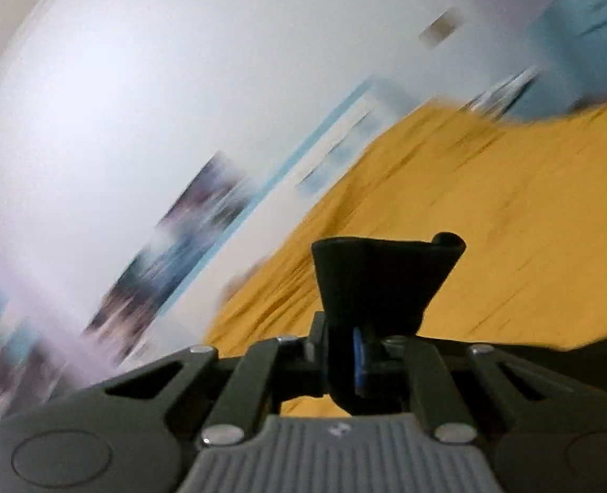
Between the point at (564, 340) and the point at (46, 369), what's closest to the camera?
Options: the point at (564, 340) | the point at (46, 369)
the point at (564, 340)
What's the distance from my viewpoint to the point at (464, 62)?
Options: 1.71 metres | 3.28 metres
1.71 metres
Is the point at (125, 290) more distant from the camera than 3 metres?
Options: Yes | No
No
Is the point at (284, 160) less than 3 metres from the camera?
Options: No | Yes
Yes
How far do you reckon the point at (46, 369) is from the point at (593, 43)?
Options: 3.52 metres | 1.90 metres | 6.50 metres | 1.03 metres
3.52 metres
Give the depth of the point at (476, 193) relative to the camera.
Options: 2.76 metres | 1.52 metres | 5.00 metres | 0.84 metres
0.84 metres
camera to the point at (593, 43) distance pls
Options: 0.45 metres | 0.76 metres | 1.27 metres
1.27 metres
